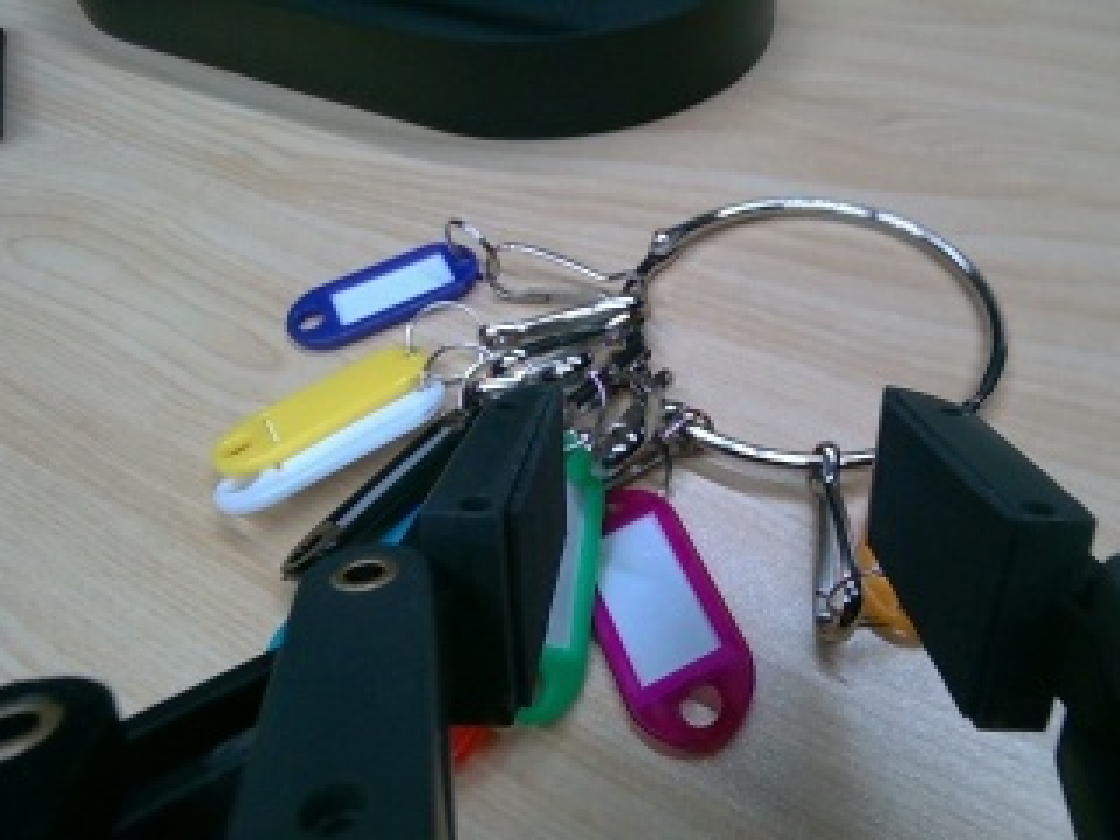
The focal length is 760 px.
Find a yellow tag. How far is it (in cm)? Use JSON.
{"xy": [341, 397], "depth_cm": 15.8}
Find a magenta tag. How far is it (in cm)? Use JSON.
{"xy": [670, 638], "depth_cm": 12.7}
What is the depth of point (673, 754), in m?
0.120
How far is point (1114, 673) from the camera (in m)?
0.064
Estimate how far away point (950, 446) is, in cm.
8.5
